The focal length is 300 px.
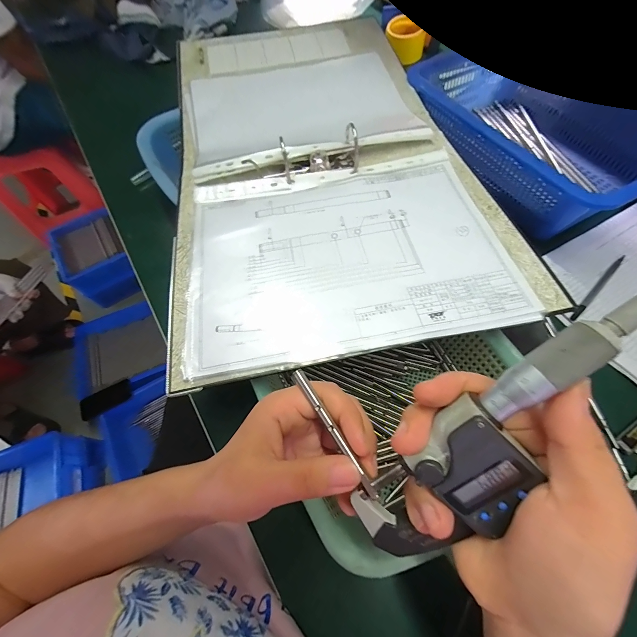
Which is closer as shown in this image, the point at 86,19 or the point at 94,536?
the point at 94,536

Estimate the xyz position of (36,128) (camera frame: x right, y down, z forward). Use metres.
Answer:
(-0.826, -0.557, 0.880)

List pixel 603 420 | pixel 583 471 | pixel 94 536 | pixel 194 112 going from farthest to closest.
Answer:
1. pixel 194 112
2. pixel 603 420
3. pixel 94 536
4. pixel 583 471

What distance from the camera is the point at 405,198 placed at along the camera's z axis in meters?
0.330

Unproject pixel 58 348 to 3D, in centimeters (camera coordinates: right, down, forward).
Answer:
(-89.7, 10.3, 103.9)

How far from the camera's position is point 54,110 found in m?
0.899

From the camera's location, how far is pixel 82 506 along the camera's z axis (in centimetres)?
20.8

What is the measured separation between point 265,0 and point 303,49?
1.457 feet

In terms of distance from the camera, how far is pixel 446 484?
5.31 inches

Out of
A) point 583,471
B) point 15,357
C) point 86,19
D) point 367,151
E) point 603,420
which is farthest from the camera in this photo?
point 15,357

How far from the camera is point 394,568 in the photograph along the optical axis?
0.661 ft

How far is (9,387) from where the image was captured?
3.162 feet

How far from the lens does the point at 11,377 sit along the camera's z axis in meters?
0.972

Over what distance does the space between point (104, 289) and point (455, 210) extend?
3.942 ft

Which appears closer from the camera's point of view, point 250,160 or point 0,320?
point 250,160

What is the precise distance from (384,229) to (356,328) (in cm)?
12.0

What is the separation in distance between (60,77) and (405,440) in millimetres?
1016

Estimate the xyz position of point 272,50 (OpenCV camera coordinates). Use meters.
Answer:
(-0.075, -0.438, 0.491)

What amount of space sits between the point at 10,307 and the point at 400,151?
92.1cm

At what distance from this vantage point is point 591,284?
15.06 inches

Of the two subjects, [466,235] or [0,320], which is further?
[0,320]

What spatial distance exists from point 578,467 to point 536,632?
7.2cm

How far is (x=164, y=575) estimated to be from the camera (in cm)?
21.8
